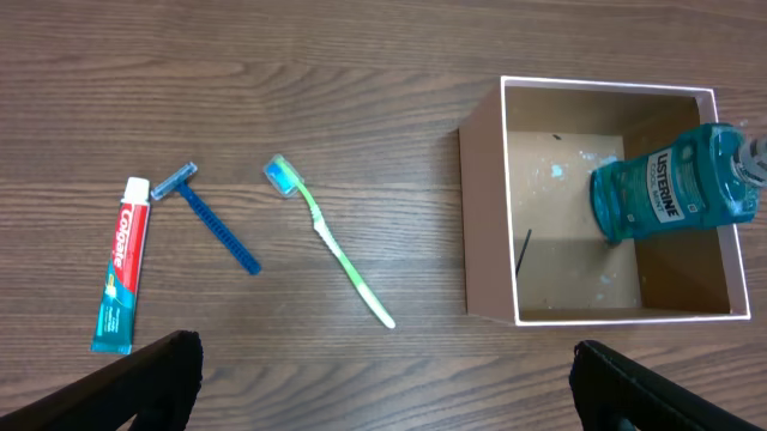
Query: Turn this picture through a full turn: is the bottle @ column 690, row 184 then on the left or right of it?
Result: right
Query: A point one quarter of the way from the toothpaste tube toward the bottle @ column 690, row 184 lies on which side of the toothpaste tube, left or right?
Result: right
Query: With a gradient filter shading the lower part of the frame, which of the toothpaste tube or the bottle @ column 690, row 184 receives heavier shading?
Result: the toothpaste tube
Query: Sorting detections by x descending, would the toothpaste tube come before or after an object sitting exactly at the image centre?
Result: after
